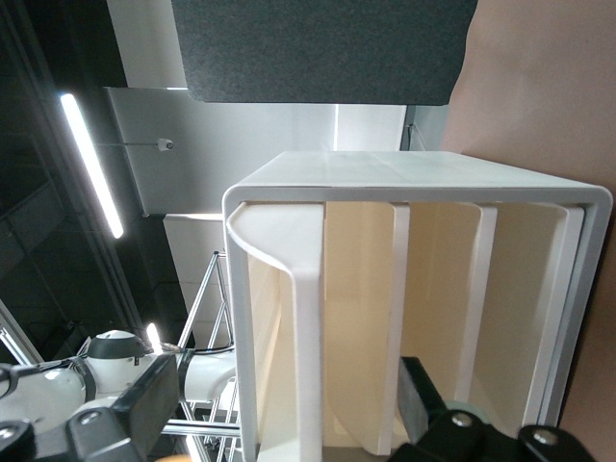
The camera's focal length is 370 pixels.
1. Distance, the surface at (546, 253) to the surface at (569, 38) (inches)?
I'd say 7.8 inches.
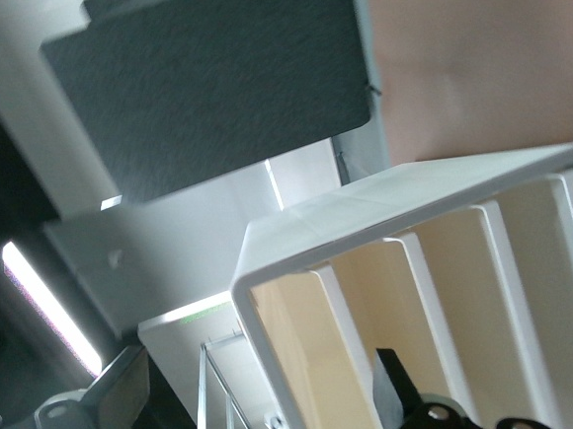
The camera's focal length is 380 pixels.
2. Distance, the surface at (492, 280) to the surface at (432, 88) (inches)?
I'd say 10.9 inches.
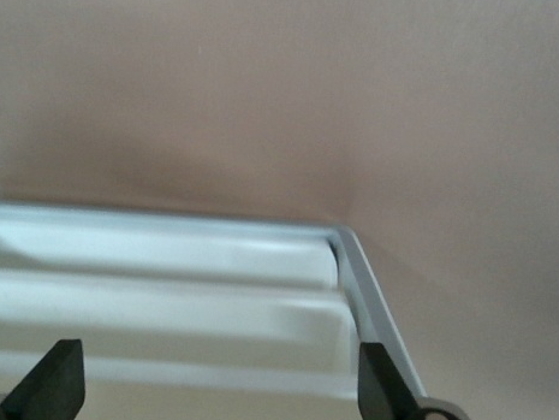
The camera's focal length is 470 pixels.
3. Distance, the surface at (528, 4) to the surface at (477, 265) (inches)?
I'd say 7.0 inches.
